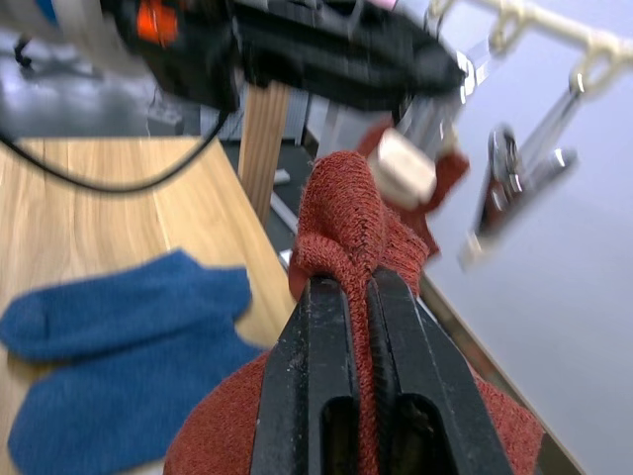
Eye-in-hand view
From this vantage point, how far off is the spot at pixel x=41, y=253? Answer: It's 34.3 centimeters away.
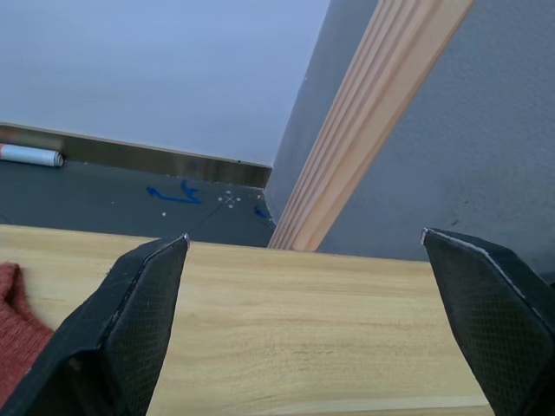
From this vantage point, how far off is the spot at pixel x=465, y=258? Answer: It's 8.3 centimeters away.
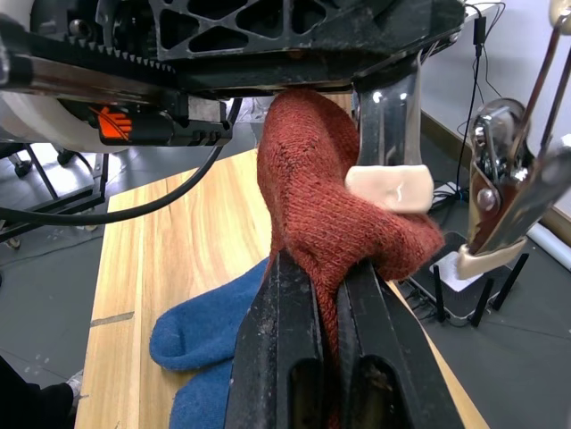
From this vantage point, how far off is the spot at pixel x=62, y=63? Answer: It's 7.2 centimeters away.
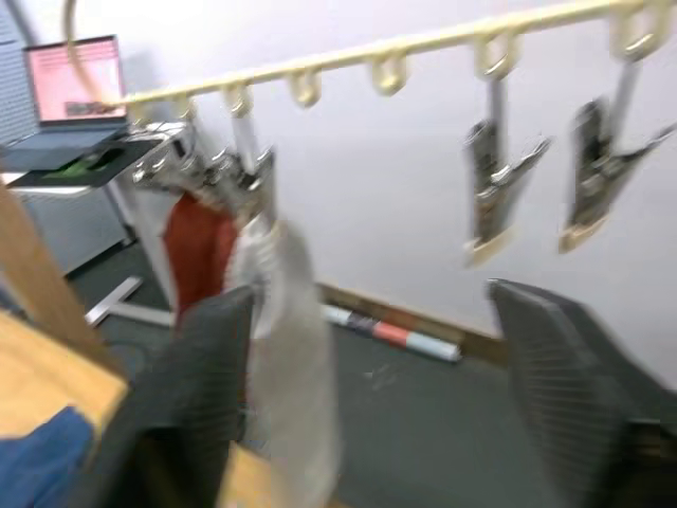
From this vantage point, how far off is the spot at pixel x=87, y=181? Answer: It's 86.7 centimeters away.
